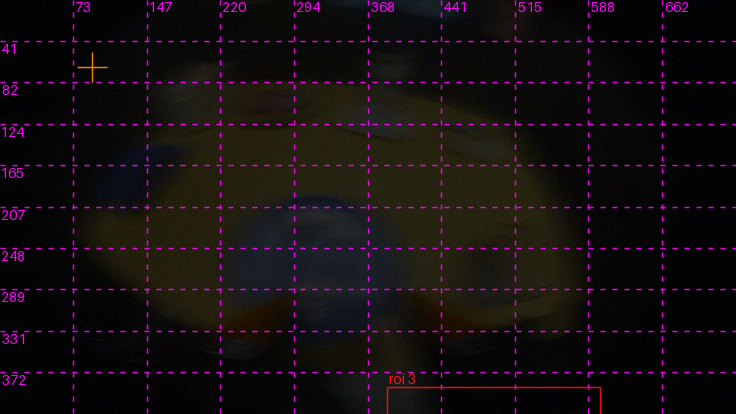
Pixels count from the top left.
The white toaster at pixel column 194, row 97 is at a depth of 31.3 cm.
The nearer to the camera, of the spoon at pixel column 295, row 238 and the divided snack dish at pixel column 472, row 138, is the spoon.
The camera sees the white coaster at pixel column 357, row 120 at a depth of 46.7 cm.
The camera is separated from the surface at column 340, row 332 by 18.9 cm.
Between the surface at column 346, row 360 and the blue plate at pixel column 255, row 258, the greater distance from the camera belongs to the blue plate at pixel column 255, row 258.
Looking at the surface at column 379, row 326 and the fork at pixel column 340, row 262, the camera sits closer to the surface at column 379, row 326.
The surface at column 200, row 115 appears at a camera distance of 36.5 cm.
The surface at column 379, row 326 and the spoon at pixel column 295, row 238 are 16.3 cm apart.
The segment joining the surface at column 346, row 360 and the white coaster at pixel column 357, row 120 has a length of 51.5 cm.
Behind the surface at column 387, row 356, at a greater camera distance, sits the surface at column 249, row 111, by 23.0 cm.
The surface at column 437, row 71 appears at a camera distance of 55.0 cm.
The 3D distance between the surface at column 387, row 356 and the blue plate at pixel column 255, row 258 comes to 20.8 cm.
